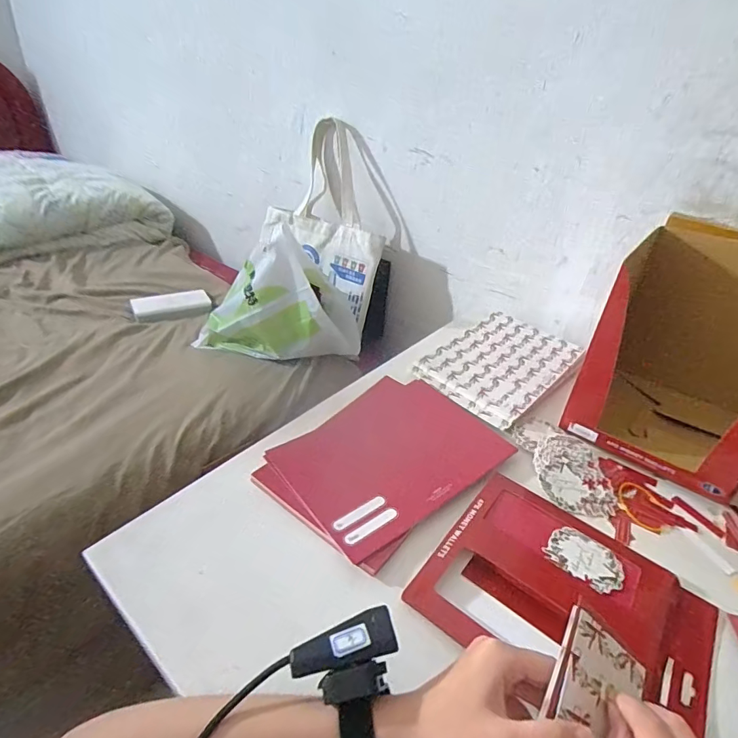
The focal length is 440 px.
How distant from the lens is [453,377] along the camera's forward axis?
0.666 m

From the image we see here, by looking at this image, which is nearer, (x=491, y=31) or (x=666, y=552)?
(x=666, y=552)

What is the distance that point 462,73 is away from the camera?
782 millimetres

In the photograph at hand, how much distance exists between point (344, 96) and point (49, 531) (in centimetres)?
93.8

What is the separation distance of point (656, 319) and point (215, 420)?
2.369 feet

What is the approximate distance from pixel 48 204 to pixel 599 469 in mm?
1418

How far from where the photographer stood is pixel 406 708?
27.8 centimetres

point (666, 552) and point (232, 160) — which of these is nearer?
point (666, 552)

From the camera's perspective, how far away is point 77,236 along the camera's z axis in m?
1.206

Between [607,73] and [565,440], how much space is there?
53.8 centimetres

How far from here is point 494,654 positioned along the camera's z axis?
28.2cm

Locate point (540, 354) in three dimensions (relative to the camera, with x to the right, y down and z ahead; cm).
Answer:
(28.7, -2.5, 74.0)

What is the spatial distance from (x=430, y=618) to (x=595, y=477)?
0.277 m

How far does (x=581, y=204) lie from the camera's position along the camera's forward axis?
73.4 cm

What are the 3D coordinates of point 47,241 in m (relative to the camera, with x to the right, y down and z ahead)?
(-0.937, -0.372, 1.288)

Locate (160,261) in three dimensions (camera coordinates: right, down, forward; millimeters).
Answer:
(-596, -306, 1262)

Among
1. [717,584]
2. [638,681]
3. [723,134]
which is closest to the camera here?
[638,681]

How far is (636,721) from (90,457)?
2.237ft

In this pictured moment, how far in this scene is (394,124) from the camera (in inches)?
35.30

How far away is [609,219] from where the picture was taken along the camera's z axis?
0.713m

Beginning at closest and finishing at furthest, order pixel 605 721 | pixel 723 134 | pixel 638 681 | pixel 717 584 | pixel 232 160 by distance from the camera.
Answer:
pixel 605 721 → pixel 638 681 → pixel 717 584 → pixel 723 134 → pixel 232 160

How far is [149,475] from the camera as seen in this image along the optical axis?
0.661 meters

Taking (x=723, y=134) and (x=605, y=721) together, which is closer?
(x=605, y=721)
